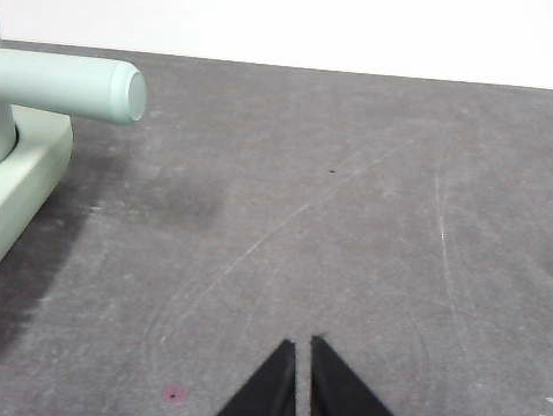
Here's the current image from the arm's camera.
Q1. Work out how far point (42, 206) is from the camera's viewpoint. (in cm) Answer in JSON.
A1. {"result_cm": 37}

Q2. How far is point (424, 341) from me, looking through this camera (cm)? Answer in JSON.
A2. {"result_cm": 29}

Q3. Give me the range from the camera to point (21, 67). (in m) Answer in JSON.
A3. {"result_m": 0.27}

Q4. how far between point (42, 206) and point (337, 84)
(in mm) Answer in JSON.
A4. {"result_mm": 407}

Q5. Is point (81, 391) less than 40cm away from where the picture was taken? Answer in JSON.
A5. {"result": true}

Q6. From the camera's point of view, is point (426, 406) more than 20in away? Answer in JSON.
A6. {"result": false}

